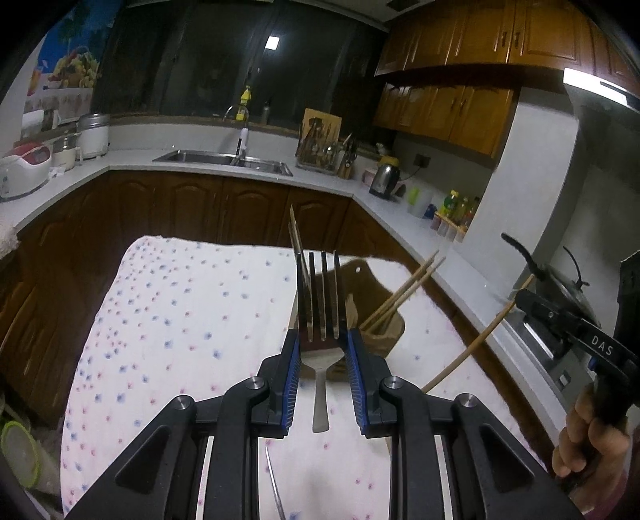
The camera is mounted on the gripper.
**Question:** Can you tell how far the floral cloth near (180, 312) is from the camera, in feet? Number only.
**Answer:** 1.4

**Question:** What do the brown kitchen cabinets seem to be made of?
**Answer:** Wood

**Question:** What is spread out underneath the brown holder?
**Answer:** A white cloth with small floral spots

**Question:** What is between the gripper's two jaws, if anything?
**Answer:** A fork is held upright between the gripper's jaws.

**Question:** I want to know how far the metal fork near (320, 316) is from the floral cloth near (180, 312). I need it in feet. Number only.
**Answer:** 1.3

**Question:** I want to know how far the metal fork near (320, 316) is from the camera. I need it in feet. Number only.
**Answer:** 0.4

